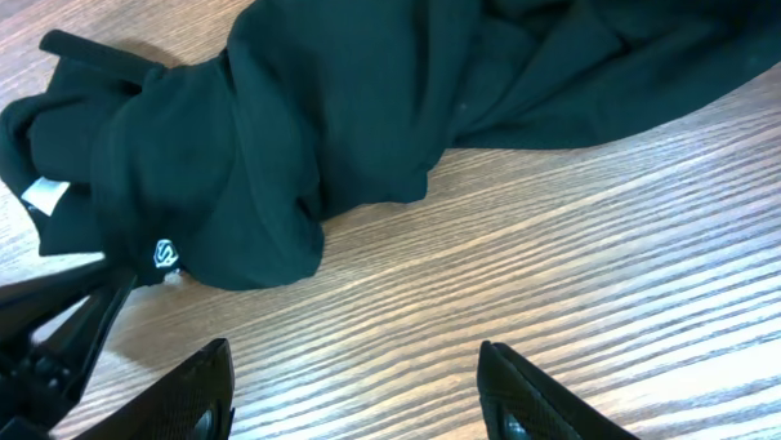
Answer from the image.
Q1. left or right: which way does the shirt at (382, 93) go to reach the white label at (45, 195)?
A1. Left.

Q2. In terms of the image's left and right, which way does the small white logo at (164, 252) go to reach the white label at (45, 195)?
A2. Left.

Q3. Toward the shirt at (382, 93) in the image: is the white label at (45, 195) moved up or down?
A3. Up.

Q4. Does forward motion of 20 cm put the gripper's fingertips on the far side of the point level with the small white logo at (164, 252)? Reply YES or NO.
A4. YES.

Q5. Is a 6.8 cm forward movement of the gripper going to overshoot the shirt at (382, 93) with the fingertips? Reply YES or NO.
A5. NO.

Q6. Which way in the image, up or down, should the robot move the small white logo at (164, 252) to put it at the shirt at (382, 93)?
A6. Up.

